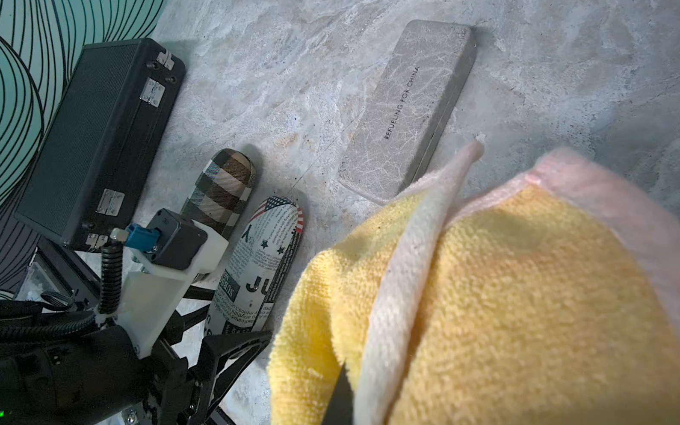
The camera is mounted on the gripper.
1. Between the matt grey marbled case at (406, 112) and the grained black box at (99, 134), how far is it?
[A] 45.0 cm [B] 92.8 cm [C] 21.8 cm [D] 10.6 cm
[A]
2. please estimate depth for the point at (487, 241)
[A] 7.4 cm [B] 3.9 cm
[A]
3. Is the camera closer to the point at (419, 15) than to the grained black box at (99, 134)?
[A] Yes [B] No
[A]
